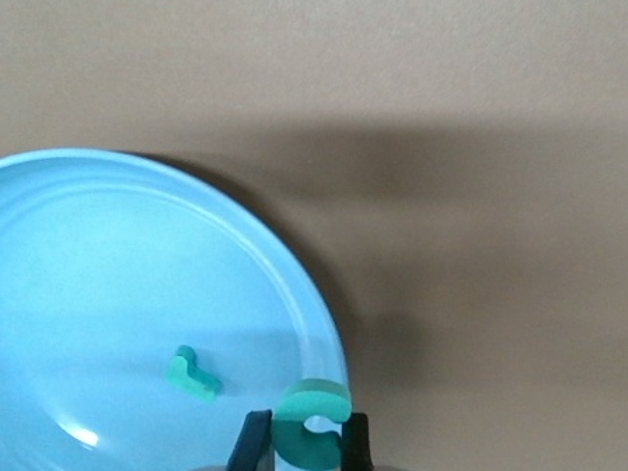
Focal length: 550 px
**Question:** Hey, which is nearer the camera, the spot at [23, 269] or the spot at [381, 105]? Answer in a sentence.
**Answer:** The nearer to the camera, of the spot at [23, 269] and the spot at [381, 105], is the spot at [381, 105].

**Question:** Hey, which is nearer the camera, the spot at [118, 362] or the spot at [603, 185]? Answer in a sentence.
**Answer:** The nearer to the camera, of the spot at [118, 362] and the spot at [603, 185], is the spot at [603, 185].

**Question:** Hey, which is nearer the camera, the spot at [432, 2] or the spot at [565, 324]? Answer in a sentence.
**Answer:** The nearer to the camera, of the spot at [432, 2] and the spot at [565, 324], is the spot at [432, 2].

